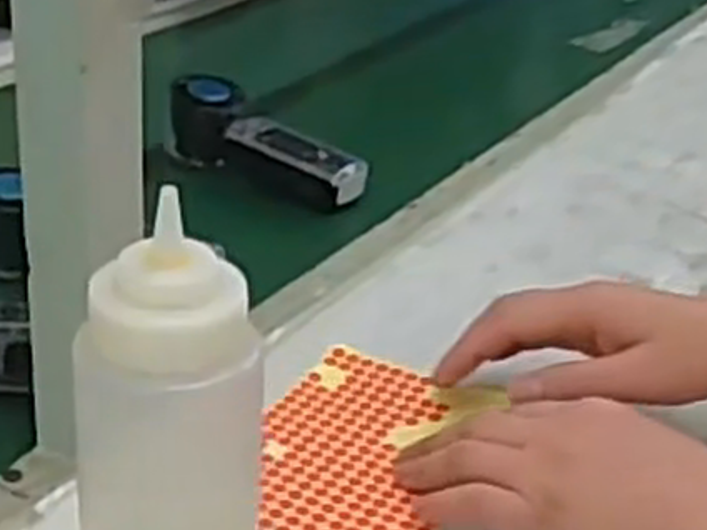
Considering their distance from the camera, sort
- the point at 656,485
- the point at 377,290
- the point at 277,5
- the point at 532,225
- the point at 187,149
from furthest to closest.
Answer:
the point at 277,5
the point at 187,149
the point at 532,225
the point at 377,290
the point at 656,485

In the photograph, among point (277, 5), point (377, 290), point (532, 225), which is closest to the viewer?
point (377, 290)

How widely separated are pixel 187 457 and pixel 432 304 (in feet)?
1.23

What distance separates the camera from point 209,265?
457 millimetres

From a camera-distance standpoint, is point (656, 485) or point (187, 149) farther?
point (187, 149)

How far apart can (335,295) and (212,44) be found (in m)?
0.78

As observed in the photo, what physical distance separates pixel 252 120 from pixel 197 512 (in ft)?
1.85

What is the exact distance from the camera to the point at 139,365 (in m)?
0.45

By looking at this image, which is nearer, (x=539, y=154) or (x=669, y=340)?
(x=669, y=340)

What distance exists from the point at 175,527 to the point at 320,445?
0.20 meters

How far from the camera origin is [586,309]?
659 millimetres

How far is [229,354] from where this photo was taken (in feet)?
1.50

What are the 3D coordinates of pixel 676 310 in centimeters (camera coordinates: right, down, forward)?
(15.6, 2.3, 65.3)

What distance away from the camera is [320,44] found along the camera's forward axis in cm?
173.3

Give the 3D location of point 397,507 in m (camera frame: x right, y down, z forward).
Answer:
(0.021, 0.115, 0.624)

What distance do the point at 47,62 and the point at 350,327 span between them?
0.30 meters

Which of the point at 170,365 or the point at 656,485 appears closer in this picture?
the point at 170,365

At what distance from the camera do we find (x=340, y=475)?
2.120 feet

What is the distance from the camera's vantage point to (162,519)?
1.539ft

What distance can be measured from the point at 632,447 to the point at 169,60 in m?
1.04

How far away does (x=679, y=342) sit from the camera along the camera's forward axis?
0.65 m

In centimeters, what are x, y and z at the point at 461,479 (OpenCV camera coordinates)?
(4.8, 9.6, 59.0)

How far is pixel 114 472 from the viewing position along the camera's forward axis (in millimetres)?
465
